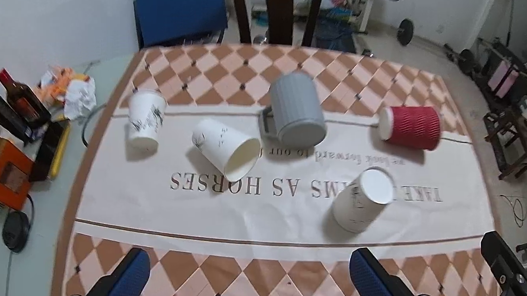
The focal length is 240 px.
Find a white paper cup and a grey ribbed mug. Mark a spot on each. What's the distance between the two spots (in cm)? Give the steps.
White paper cup: at (234, 151), depth ≈ 32.7 cm
Grey ribbed mug: at (294, 117), depth ≈ 34.5 cm
Offset in the image plane ≈ 10.0 cm
Depth offset = 34.5 - 32.7 = 1.8 cm
Distance = √(offset in the image plane² + depth offset²) = √(10.0² + 1.8²) = 10.2 cm
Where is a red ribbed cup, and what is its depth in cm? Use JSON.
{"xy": [410, 126], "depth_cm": 35.9}
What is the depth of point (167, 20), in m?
0.991
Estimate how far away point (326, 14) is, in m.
1.543
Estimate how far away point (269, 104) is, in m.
0.456
